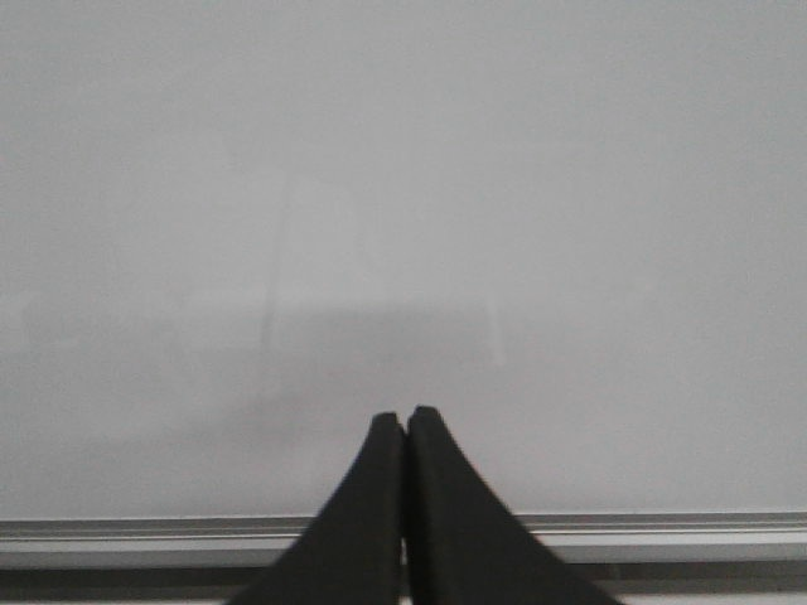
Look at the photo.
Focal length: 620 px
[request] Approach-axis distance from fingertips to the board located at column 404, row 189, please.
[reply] 0.121 m
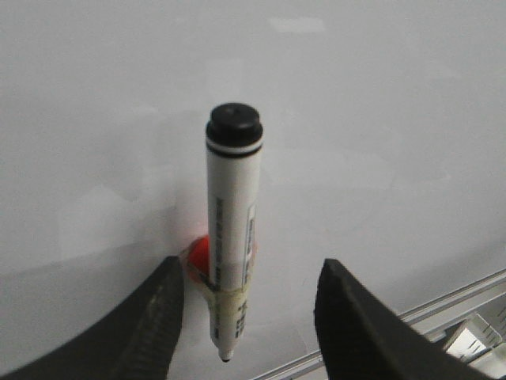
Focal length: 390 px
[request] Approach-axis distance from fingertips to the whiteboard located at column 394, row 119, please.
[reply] 0.075 m
